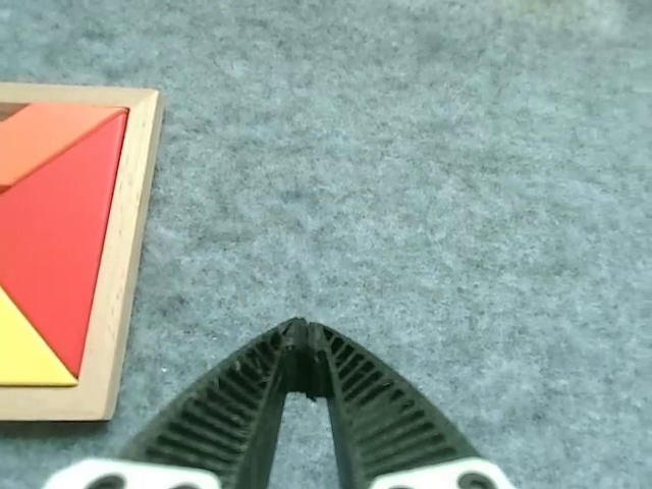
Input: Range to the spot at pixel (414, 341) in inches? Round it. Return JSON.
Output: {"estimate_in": 6}
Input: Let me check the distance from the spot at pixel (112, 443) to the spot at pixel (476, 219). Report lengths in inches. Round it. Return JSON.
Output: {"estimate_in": 6}
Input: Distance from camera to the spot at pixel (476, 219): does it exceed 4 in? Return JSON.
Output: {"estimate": true}
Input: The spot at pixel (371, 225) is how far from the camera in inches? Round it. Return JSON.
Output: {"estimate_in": 7}
